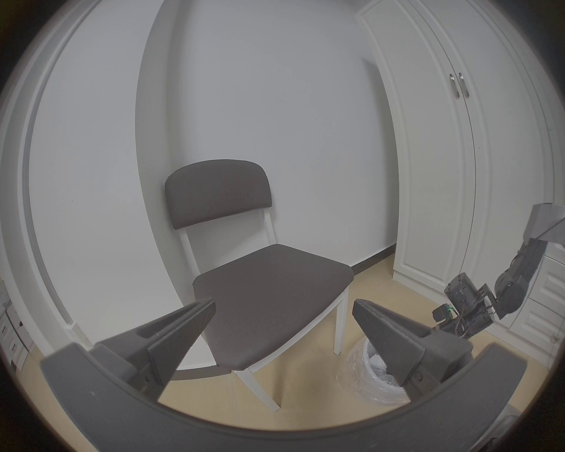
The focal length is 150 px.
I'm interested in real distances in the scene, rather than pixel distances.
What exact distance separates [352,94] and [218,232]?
3.613 feet

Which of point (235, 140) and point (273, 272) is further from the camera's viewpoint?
point (235, 140)

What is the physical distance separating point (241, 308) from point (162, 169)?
483 mm

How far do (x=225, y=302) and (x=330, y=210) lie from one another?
68.2cm

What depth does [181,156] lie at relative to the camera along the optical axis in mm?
504

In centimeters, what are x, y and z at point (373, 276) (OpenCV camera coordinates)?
(64.7, 35.1, 94.9)

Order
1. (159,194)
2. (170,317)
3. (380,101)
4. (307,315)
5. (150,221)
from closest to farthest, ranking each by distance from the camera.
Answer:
(170,317) → (307,315) → (150,221) → (159,194) → (380,101)

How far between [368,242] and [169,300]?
44.88 inches

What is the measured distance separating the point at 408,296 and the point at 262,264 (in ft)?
2.88

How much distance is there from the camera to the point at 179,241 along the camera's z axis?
0.46 meters

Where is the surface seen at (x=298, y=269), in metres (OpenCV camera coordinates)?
(0.048, 0.123, 0.425)

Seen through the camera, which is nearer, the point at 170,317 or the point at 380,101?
the point at 170,317

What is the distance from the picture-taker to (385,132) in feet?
2.78

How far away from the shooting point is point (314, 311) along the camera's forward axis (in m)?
0.28

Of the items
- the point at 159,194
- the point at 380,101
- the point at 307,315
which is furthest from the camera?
the point at 380,101

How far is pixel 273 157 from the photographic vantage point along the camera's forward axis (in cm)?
63.6

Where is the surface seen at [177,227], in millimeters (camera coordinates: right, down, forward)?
(-332, 2, 425)

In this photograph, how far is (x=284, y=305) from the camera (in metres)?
0.30

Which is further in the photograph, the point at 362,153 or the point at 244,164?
the point at 362,153

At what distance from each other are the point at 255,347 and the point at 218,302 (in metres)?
0.16

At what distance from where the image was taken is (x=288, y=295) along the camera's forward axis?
0.33 metres

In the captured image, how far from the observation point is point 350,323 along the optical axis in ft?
2.12

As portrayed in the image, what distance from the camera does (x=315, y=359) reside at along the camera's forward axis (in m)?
0.50
